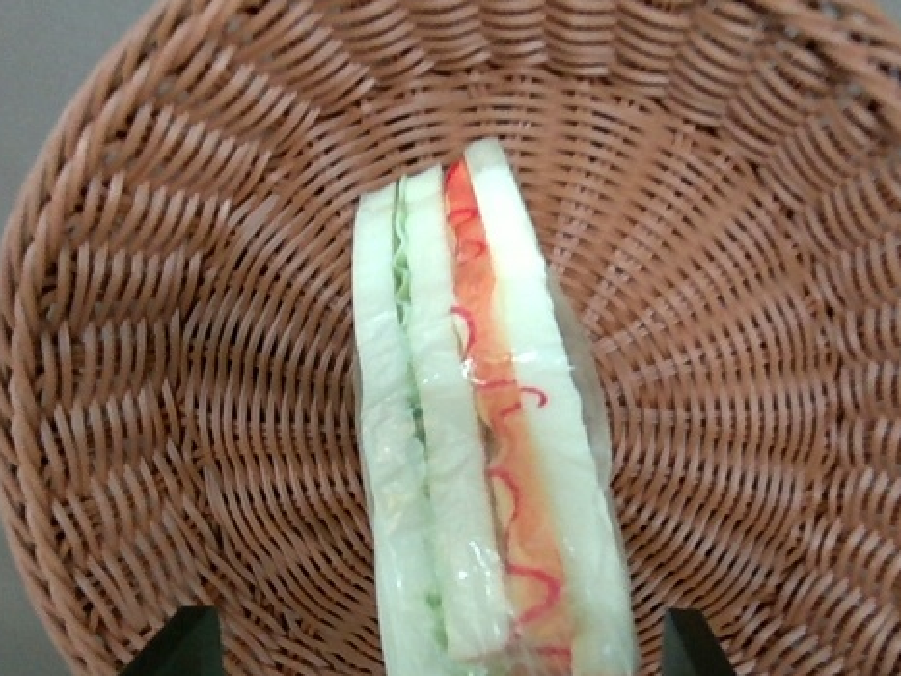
**Question:** What's the z-distance of the sandwich at (x=481, y=470) from the camera?
A. 0.156 metres
B. 0.284 metres
**Answer:** A.

**Question:** Could you tell me the side and height adjustment to line the gripper up with the sandwich at (x=481, y=470)?
A. 0.008 metres right, 0.035 metres down
B. 0.008 metres right, 0.035 metres up
**Answer:** B.

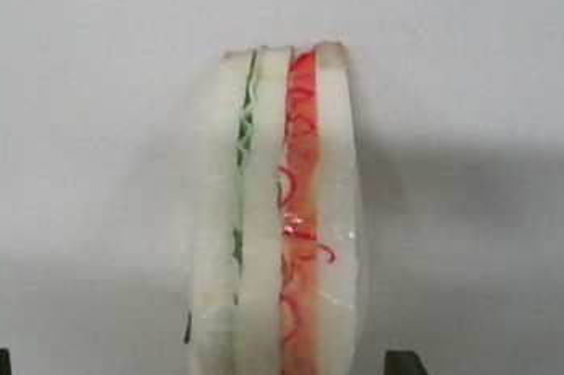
**Question:** What's the z-distance of the cream tray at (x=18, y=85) from the camera?
A. 0.145 metres
B. 0.255 metres
C. 0.082 metres
**Answer:** B.

**Question:** Could you tell me the side and height adjustment to line the gripper up with the sandwich?
A. 0.020 metres right, 0.021 metres down
B. 0.020 metres right, 0.021 metres up
**Answer:** B.

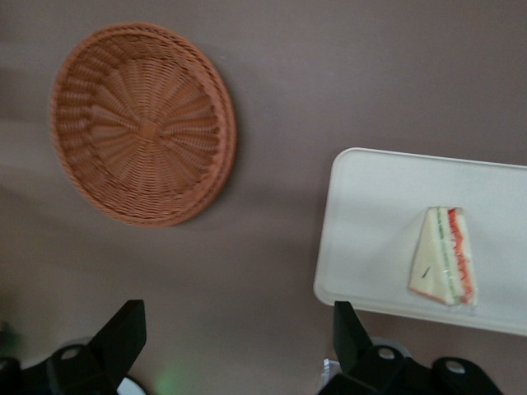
**Question:** What's the z-distance of the cream tray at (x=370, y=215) from the camera?
A. 0.790 metres
B. 0.502 metres
**Answer:** B.

**Question:** Could you tell me the side and height adjustment to line the gripper up with the reddish-brown wicker basket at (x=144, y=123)?
A. 0.179 metres right, 0.119 metres down
B. 0.179 metres left, 0.119 metres down
C. 0.179 metres left, 0.119 metres up
D. 0.179 metres right, 0.119 metres up
**Answer:** C.

